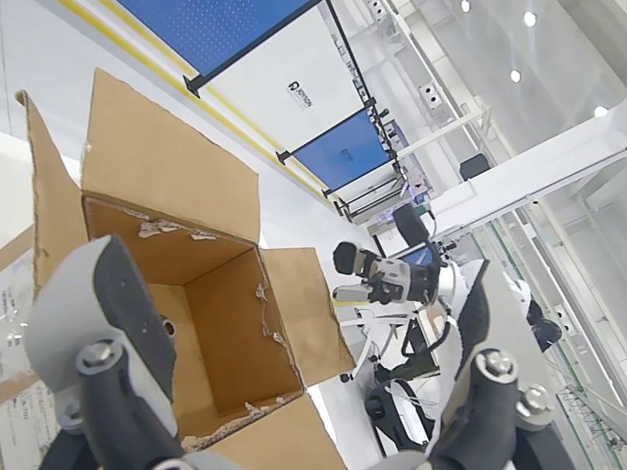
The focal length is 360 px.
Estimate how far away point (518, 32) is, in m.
6.38
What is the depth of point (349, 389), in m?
2.72
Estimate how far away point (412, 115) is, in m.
6.78
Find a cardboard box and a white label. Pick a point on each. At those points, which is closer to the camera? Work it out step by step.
Cardboard box: pixel (259, 334), depth ≈ 54.3 cm
White label: pixel (7, 296), depth ≈ 32.6 cm
Comparison: 32.6 < 54.3
Answer: white label
